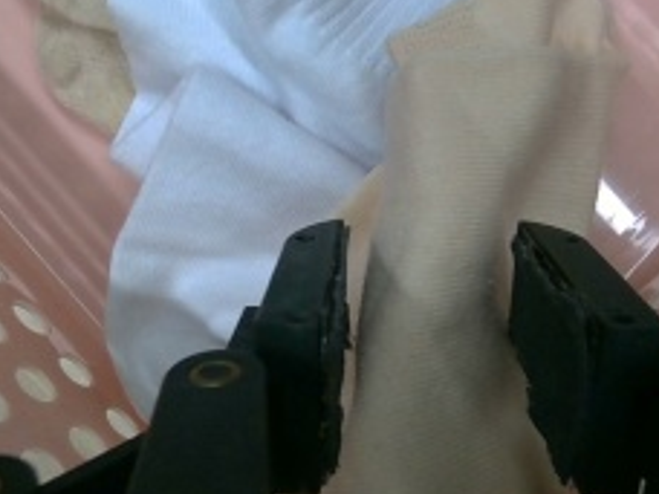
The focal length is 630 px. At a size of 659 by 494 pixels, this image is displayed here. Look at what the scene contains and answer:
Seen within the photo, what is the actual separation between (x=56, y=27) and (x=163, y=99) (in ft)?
0.112

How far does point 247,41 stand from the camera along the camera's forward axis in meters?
0.133

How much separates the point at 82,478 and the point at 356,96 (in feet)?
0.306

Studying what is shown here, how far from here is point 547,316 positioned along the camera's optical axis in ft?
0.265

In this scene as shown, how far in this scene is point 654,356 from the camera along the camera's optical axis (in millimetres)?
69

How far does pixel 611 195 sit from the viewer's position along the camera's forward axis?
15.5 centimetres

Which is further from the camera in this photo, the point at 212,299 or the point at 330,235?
the point at 212,299

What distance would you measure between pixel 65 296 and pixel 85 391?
0.032m

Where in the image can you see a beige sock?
(487, 105)

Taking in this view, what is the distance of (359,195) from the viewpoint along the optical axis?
136 millimetres

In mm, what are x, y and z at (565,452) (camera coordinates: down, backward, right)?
(25, -76, 29)

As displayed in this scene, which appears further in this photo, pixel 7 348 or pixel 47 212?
pixel 47 212

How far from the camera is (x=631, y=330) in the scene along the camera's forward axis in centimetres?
6.8

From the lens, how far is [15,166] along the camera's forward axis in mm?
163

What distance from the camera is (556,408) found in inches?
3.07

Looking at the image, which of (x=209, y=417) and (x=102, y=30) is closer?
(x=209, y=417)

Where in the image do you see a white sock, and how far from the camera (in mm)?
(241, 148), 130 mm

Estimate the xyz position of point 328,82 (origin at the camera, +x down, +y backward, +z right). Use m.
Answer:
(-0.035, -0.132, 0.000)

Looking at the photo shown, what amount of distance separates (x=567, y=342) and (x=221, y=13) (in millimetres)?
100
